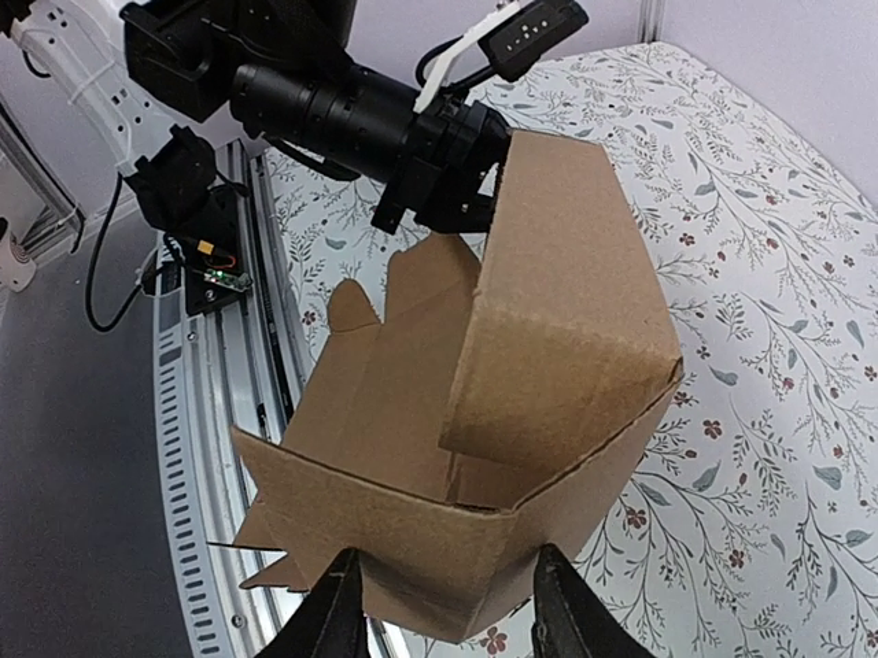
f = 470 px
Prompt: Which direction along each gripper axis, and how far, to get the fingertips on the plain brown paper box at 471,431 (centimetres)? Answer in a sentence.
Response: 0.6 centimeters to the right, 1.7 centimeters up and 2.9 centimeters forward to get there.

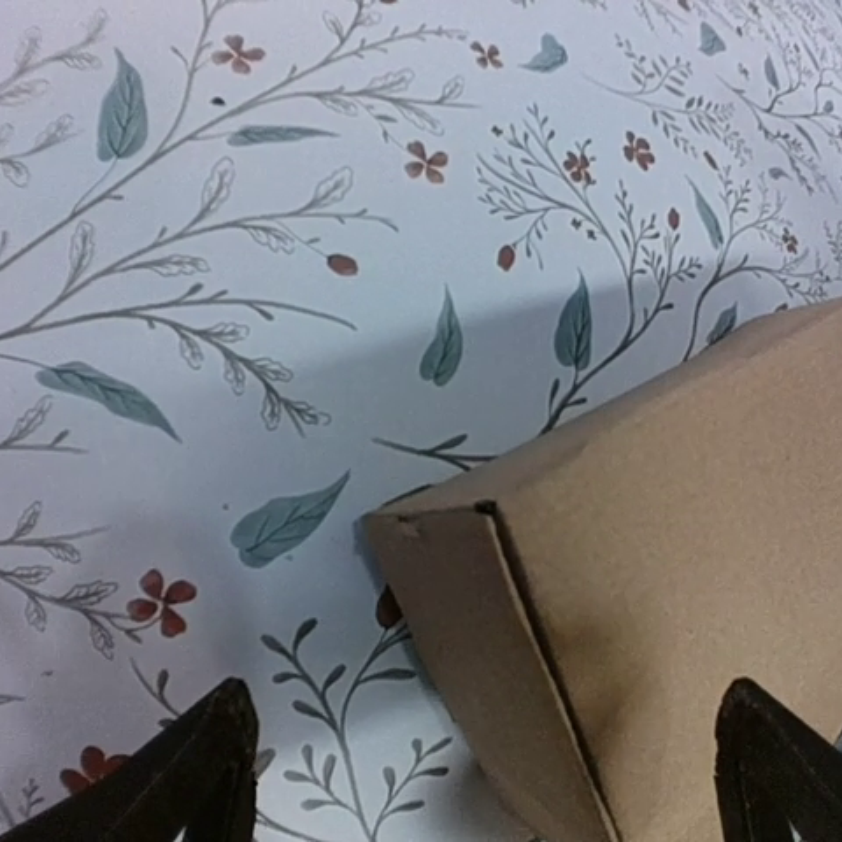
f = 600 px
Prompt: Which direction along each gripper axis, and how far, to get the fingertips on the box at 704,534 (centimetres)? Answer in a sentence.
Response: 4.6 centimeters to the right, 1.2 centimeters up and 3.7 centimeters forward to get there.

